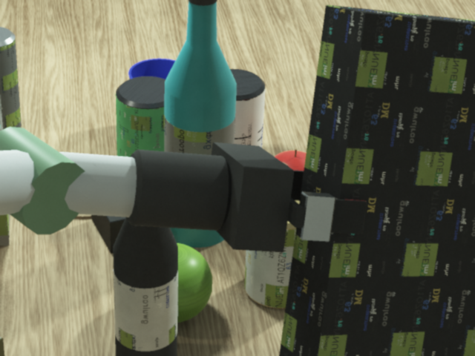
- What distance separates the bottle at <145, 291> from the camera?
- 1.11 meters
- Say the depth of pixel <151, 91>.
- 1.43 meters
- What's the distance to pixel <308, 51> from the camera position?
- 1.77 meters
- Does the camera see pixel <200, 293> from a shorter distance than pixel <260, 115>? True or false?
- True
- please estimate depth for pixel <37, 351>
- 1.20 meters
